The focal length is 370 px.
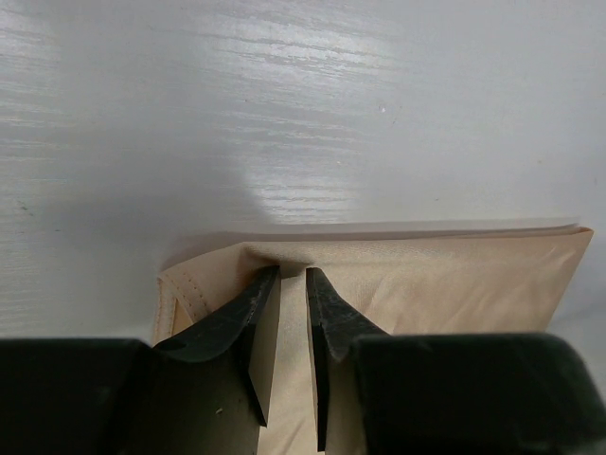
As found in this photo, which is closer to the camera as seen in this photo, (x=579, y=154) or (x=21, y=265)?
(x=21, y=265)

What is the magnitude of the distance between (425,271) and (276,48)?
126mm

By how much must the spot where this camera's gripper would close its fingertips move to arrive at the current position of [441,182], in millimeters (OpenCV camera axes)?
(67, -39, 18)

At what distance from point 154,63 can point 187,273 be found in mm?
68

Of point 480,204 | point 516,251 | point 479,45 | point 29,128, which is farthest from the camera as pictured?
point 516,251

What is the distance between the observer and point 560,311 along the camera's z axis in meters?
0.278

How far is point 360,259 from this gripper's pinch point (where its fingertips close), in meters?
0.034

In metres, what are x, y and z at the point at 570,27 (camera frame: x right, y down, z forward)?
(0.114, -0.089, 0.158)

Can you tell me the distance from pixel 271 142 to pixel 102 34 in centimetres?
5.5

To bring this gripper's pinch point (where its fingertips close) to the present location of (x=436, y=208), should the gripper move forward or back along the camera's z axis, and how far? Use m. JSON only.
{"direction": "forward", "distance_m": 0.024}

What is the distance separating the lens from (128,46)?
9.7cm

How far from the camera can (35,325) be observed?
119mm

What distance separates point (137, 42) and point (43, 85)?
0.086ft

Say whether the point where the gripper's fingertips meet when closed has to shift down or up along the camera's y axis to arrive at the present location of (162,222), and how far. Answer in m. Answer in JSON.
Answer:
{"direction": "up", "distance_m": 0.020}

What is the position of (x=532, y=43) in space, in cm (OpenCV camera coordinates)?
(9.5, -8.0, 15.4)

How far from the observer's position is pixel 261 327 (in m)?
0.098

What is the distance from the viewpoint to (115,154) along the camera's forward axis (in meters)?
0.108

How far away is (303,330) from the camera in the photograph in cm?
17.3

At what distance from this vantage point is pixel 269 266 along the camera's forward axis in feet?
0.471

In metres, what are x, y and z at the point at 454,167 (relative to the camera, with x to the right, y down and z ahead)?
(0.067, -0.030, 0.167)

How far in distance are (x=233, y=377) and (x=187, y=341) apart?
0.015m

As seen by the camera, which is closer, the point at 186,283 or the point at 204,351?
the point at 204,351

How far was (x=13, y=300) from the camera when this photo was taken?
113 millimetres

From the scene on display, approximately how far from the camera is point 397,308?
0.191m

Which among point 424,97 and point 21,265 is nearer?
point 21,265

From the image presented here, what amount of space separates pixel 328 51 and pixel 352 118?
0.025 metres

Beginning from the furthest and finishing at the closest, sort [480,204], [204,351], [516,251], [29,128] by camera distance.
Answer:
[516,251]
[480,204]
[29,128]
[204,351]
